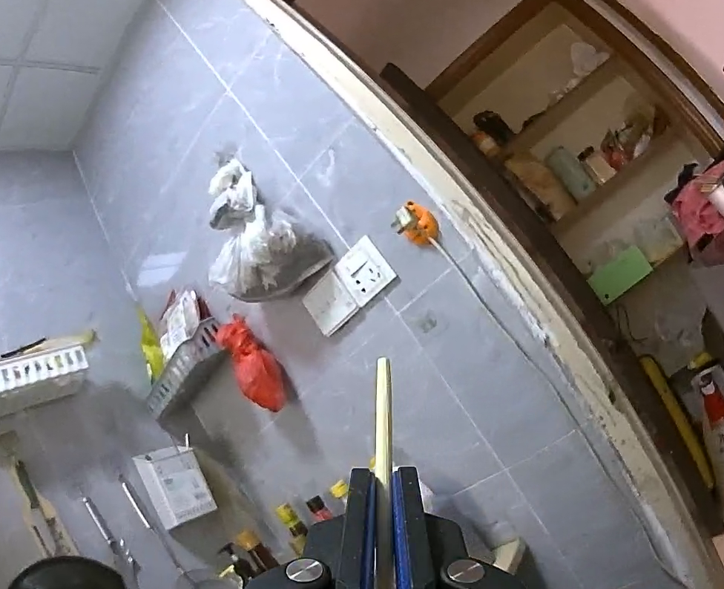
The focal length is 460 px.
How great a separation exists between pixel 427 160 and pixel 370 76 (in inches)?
9.09

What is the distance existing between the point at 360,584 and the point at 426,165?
0.680 m

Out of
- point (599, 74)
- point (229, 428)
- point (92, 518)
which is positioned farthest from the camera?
point (599, 74)

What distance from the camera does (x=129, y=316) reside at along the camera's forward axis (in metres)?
1.073

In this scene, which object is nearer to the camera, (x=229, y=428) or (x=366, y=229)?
(x=366, y=229)

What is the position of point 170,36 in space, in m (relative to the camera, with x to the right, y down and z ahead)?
(-0.493, -0.688, 0.978)

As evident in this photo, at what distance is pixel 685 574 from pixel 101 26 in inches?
73.19

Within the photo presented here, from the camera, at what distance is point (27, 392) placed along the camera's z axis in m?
0.685

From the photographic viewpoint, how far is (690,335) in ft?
4.740

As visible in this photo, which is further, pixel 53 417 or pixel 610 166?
pixel 610 166

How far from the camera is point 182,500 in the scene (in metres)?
0.788

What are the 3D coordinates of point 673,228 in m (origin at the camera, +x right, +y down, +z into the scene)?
(1.207, -0.305, 1.481)

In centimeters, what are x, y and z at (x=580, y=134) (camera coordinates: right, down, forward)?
(93.1, -72.9, 174.4)

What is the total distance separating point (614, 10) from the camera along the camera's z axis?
1.372m

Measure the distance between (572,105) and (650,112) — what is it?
1.140 ft

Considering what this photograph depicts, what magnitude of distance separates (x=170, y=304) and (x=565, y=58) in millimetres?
1874

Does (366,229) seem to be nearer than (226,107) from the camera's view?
Yes

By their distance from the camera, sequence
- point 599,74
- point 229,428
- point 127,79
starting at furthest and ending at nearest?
1. point 599,74
2. point 127,79
3. point 229,428

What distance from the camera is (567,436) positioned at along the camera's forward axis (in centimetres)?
59.9

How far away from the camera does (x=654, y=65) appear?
139.7cm

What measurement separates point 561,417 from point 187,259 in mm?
825

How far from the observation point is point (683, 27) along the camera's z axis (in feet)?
3.354

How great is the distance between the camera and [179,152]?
96.8 centimetres
